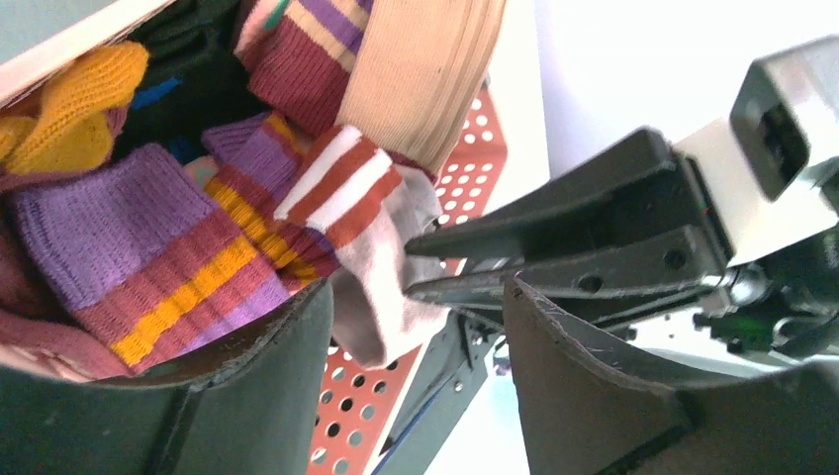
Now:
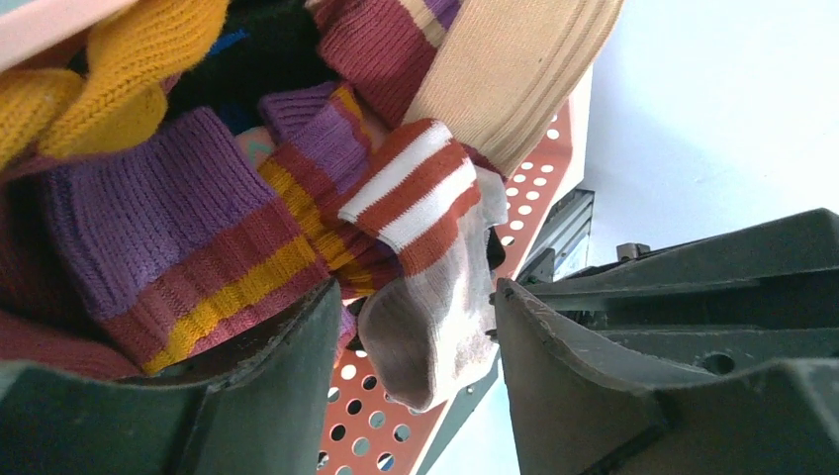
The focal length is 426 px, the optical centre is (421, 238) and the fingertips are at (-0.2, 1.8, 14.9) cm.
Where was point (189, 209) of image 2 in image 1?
[146, 225]
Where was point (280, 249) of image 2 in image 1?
[224, 250]
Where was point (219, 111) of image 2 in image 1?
[168, 146]
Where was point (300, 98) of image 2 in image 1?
[237, 128]
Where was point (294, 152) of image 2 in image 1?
[232, 171]
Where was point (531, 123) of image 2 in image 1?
[446, 125]
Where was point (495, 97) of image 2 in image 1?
[407, 106]
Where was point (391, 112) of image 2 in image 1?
[321, 132]
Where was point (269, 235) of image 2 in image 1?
[214, 239]
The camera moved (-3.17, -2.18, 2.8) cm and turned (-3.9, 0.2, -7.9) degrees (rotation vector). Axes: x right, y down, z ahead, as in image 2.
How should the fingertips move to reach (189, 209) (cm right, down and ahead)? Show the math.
Same point in image 1: (146, 225)
Lens distortion: small
With the camera's turn undone = (146, 225) rotated by (3.9, -0.2, 7.9) degrees = (148, 158)
Parallax in y = 158 - 209 = -51 px
Pixels from centre = 158 - 238 = -80 px
Depth = (focal length * move down - pixels from centre * move ahead) / parallax = (426 * (-2.18) - (-80) * 2.8) / (-51) = (-928.68 - (-224)) / (-51) = -704.68 / (-51) = 13.8 cm
Right of the camera = (x - centre x) * depth / focal length = (189 - 421) * 13.8 / 426 = -7.5 cm
Down from the camera = (y - centre y) * depth / focal length = (209 - 238) * 13.8 / 426 = -0.9 cm
Offset = (right, down, depth) - fingertips = (-7.5, -0.9, 13.8) - (-0.2, 1.8, 14.9) = (-7.3, -2.7, -1.1) cm
If I closed now, would that point be between the fingertips? no
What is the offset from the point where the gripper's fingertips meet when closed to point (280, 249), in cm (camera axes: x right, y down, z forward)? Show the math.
Same point in image 1: (224, 250)
Lens distortion: small
With the camera's turn undone = (224, 250) rotated by (3.9, -0.2, 7.9) degrees = (224, 194)
Parallax in x = 224 - 280 = -56 px
Pixels from centre = 224 - 421 = -197 px
Depth = (focal length * move right - pixels from centre * move ahead) / parallax = (426 * (-3.17) - (-197) * 2.8) / (-56) = (-1350.42 - (-551.6)) / (-56) = -798.82 / (-56) = 14.3 cm
Right of the camera = (x - centre x) * depth / focal length = (280 - 421) * 14.3 / 426 = -4.7 cm
Down from the camera = (y - centre y) * depth / focal length = (249 - 238) * 14.3 / 426 = 0.4 cm
Offset = (right, down, depth) - fingertips = (-4.7, 0.4, 14.3) - (-0.2, 1.8, 14.9) = (-4.5, -1.4, -0.6) cm
If I closed now, would that point be between the fingertips? maybe
